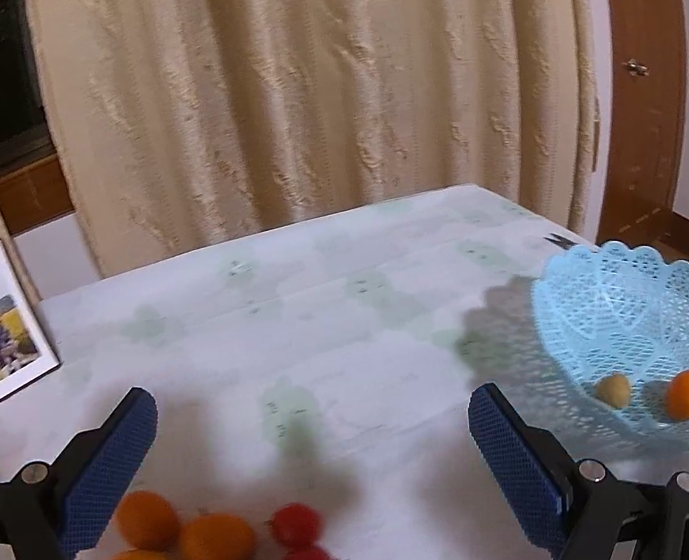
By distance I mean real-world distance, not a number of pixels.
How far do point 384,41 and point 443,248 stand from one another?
48.6 cm

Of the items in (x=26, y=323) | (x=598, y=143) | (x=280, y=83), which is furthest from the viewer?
(x=598, y=143)

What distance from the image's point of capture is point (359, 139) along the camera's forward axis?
64.4cm

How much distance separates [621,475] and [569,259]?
17.9 cm

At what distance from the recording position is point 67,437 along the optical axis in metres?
0.238

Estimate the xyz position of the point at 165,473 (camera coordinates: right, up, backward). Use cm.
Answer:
(-11.7, -13.0, -21.8)

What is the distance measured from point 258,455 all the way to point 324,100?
60.3cm

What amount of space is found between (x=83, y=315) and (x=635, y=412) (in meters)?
0.525

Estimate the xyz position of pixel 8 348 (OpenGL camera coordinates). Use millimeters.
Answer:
(-325, -69, -273)

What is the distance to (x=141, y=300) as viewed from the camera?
1.277ft

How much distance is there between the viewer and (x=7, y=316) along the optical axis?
273mm

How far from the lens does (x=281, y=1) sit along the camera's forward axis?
0.551 metres

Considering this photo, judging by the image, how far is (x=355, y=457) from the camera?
0.225m

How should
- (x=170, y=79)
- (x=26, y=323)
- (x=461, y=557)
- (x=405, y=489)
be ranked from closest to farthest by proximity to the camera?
1. (x=461, y=557)
2. (x=405, y=489)
3. (x=26, y=323)
4. (x=170, y=79)

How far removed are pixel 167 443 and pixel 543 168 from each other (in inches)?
36.92

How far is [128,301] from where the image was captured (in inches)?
15.19

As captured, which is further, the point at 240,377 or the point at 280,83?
the point at 280,83

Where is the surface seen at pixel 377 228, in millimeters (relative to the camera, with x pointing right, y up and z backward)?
(41, 63, -475)

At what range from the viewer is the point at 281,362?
30.2 centimetres

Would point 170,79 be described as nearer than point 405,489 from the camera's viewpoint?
No

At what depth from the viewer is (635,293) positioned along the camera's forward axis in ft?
0.934

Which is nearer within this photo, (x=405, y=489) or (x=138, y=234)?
(x=405, y=489)

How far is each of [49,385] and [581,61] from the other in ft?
3.798
